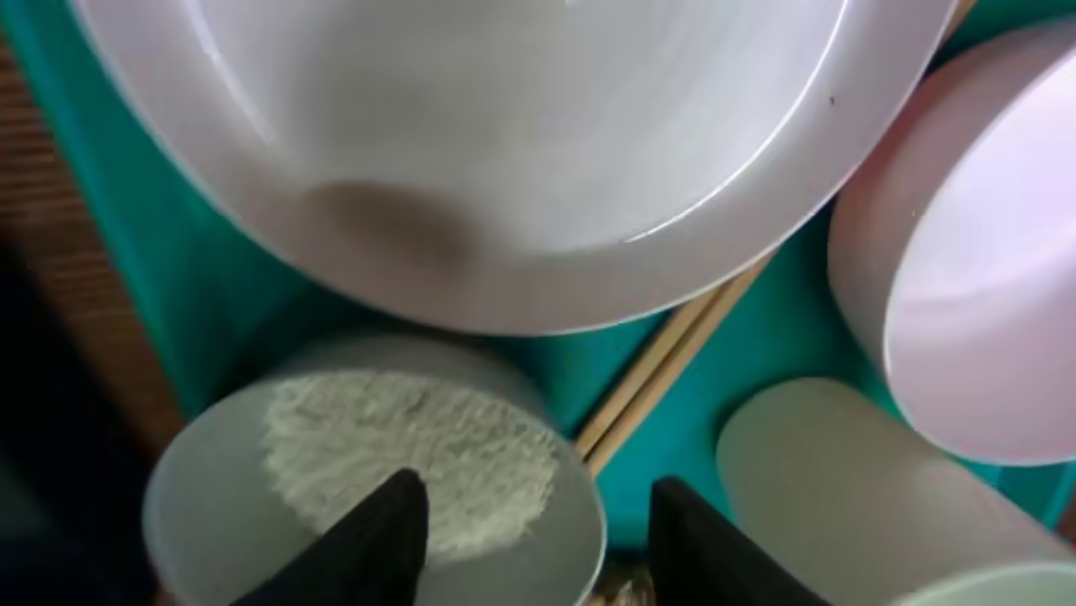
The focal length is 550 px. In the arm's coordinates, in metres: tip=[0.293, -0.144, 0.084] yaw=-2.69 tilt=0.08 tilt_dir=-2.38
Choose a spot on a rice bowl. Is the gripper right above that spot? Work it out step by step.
Rice bowl: at (404, 446)
Where the gripper would land: (519, 331)
Gap right in the image ≈ -0.040 m
Gap up in the image ≈ -0.054 m
Image right, in the arm's axes = (cos(yaw), sin(yaw)) = (cos(-2.69), sin(-2.69)) = (-0.900, -0.436)
Image up, in the arm's axes = (-sin(yaw), cos(yaw)) = (0.436, -0.900)
Move = gap right × image right + gap up × image up = -0.040 × (-0.900, -0.436) + (-0.054) × (0.436, -0.900) = (0.012, 0.066) m
Target = tip + move = (0.293, -0.144) + (0.012, 0.066) = (0.305, -0.078) m
Length of the move = √(0.012² + 0.066²) = 0.067 m
Lined up (within 0.02 m)? 0.067 ≥ 0.02, so no
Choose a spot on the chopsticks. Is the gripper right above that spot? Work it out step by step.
Chopsticks: at (675, 352)
Where the gripper would land: (519, 331)
Gap right in the image ≈ 0.053 m
Gap up in the image ≈ -0.021 m
Image right, in the arm's axes = (cos(yaw), sin(yaw)) = (cos(-2.69), sin(-2.69)) = (-0.900, -0.436)
Image up, in the arm's axes = (-sin(yaw), cos(yaw)) = (0.436, -0.900)
Move = gap right × image right + gap up × image up = 0.053 × (-0.900, -0.436) + (-0.021) × (0.436, -0.900) = (-0.057, -0.004) m
Target = tip + move = (0.293, -0.144) + (-0.057, -0.004) = (0.236, -0.148) m
Length of the move = √((-0.057)² + (-0.004)²) = 0.057 m
Lined up (within 0.02 m)? 0.057 ≥ 0.02, so no
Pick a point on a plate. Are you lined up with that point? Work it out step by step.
Plate: at (503, 169)
Where the gripper would land: (519, 331)
Gap right in the image ≈ -0.004 m
Gap up in the image ≈ 0.041 m
Image right, in the arm's axes = (cos(yaw), sin(yaw)) = (cos(-2.69), sin(-2.69)) = (-0.900, -0.436)
Image up, in the arm's axes = (-sin(yaw), cos(yaw)) = (0.436, -0.900)
Move = gap right × image right + gap up × image up = -0.004 × (-0.900, -0.436) + 0.041 × (0.436, -0.900) = (0.021, -0.035) m
Target = tip + move = (0.293, -0.144) + (0.021, -0.035) = (0.314, -0.179) m
Length of the move = √(0.021² + (-0.035)²) = 0.041 m
Lined up (within 0.02 m)? 0.041 ≥ 0.02, so no
